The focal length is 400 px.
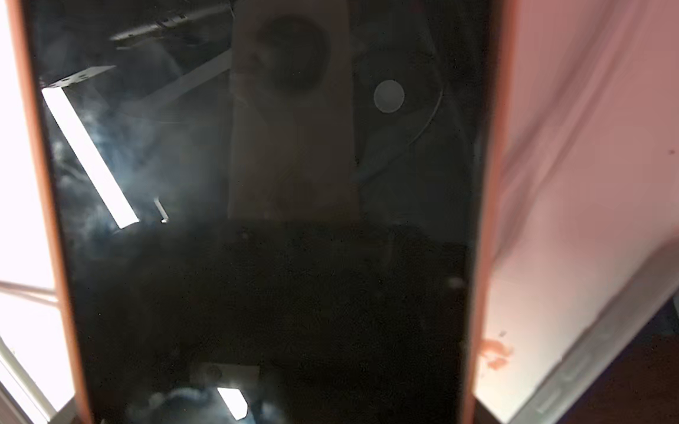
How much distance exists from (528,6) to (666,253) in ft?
0.256

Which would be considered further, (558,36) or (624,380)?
(624,380)

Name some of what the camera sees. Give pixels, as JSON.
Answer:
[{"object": "dark-screened phone", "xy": [260, 193]}]

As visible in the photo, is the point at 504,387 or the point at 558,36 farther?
the point at 504,387

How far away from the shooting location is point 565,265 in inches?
5.28

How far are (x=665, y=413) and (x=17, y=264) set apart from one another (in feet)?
0.717

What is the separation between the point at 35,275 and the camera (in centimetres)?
12.3

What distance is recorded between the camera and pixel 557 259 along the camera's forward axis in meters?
0.133

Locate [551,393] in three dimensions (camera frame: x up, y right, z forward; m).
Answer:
(-0.054, 0.066, 0.150)

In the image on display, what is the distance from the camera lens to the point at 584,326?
143 mm

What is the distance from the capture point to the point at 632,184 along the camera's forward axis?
12.6cm

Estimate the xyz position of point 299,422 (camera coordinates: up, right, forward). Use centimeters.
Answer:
(-3.5, -0.8, 7.5)

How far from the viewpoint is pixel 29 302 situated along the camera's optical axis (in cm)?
12.6

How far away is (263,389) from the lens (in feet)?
0.238

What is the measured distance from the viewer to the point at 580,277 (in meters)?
0.136

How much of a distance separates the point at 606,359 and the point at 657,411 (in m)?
0.031

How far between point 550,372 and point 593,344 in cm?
1.5
